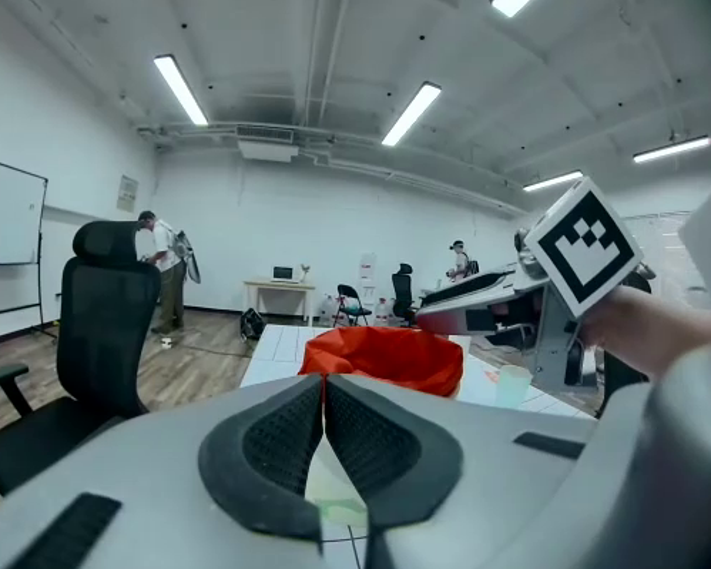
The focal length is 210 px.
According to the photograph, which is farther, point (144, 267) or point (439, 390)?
point (144, 267)

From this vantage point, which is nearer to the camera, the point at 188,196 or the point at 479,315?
the point at 479,315

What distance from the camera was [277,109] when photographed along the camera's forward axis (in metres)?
2.65

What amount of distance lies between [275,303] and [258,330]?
44.22 inches

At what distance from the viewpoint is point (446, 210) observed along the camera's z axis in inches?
177.18

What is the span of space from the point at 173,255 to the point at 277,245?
1.73 meters

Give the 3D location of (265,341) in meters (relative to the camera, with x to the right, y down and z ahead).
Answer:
(-0.327, 0.217, 0.745)

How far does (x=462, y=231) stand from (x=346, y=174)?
2.84 m

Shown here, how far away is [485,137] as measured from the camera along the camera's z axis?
133.42 inches

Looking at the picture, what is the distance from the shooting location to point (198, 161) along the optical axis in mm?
3032

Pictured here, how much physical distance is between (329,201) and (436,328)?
12.939 feet

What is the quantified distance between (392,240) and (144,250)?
186.10 inches

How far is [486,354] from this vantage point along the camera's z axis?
2989 millimetres

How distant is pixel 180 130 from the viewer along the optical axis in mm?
2313

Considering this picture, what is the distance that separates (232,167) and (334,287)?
295.8cm

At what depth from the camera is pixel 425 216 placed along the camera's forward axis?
4.34 metres

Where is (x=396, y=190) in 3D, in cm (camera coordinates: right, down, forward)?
(87.2, -188.6, 414.3)

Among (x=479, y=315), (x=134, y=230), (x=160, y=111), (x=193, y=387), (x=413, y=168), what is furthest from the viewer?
(x=413, y=168)

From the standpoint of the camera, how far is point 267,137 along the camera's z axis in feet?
8.74

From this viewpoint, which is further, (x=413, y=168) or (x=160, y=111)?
(x=413, y=168)

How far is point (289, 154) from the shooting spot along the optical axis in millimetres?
3125

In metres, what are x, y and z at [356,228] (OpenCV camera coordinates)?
(0.040, -1.035, 3.947)

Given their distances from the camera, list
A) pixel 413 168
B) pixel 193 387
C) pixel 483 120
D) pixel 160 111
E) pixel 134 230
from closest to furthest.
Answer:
pixel 134 230
pixel 193 387
pixel 160 111
pixel 483 120
pixel 413 168
